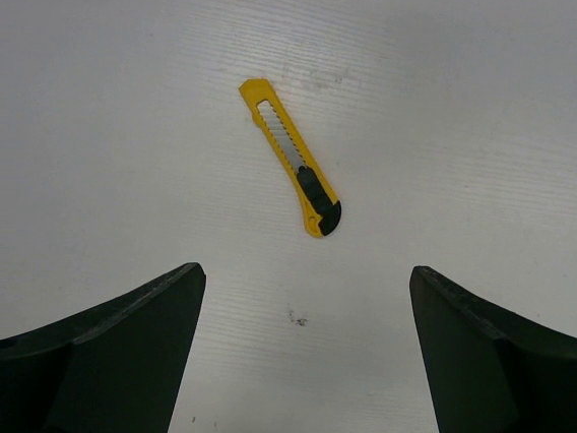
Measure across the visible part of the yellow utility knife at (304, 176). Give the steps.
Real size ≈ 12.7 cm
Opposite edges: (257, 78), (331, 232)
Size in pixels = sqrt((331 - 257)^2 + (232 - 78)^2) = 171 px
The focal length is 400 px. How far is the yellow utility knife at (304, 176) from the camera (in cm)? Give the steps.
Depth = focal length * real size / size in pixels = 400 * 12.7 / 171 = 29.7 cm
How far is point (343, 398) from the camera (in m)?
0.332
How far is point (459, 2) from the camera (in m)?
0.290
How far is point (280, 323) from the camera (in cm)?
32.2
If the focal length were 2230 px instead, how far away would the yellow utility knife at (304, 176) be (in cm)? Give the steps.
Depth = focal length * real size / size in pixels = 2230 * 12.7 / 171 = 165.6 cm
